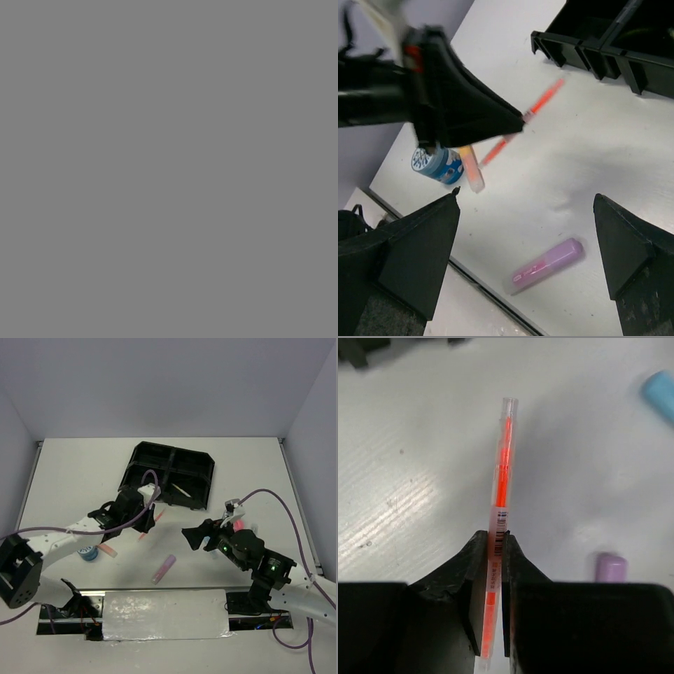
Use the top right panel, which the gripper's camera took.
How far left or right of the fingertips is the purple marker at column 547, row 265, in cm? 2.0 cm right
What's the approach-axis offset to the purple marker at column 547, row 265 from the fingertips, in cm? 4.0 cm
